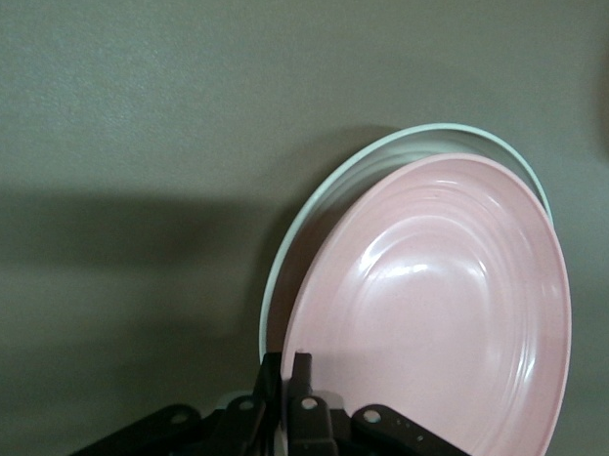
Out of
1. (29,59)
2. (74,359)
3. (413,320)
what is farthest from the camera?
(413,320)

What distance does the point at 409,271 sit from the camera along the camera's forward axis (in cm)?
18.6

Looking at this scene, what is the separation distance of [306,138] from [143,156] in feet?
0.244

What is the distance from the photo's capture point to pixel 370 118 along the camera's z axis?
0.197 meters

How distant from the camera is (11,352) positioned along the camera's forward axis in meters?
0.151

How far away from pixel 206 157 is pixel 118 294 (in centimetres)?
7.0

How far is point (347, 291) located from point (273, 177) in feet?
0.210

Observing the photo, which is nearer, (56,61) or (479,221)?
(56,61)

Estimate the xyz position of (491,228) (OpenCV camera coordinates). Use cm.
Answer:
(9.8, 0.0, 19.6)

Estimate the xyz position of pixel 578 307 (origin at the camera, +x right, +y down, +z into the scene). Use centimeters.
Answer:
(22.4, 6.5, 30.3)

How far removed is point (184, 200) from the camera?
167 mm

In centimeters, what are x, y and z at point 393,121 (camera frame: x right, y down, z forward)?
(4.8, -5.7, 20.3)

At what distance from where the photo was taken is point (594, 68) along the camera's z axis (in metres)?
0.259

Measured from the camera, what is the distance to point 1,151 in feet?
0.456

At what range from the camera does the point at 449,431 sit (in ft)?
0.651

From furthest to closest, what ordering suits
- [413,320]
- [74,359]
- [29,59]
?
[413,320] → [74,359] → [29,59]

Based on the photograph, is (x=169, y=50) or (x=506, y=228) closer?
(x=169, y=50)

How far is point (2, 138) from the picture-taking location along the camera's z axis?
0.454 feet

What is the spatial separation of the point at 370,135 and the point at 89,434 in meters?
0.195

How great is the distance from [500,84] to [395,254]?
0.134 m

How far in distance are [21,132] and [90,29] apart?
0.046 meters

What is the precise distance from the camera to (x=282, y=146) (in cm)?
18.1

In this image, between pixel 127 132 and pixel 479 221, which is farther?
pixel 479 221
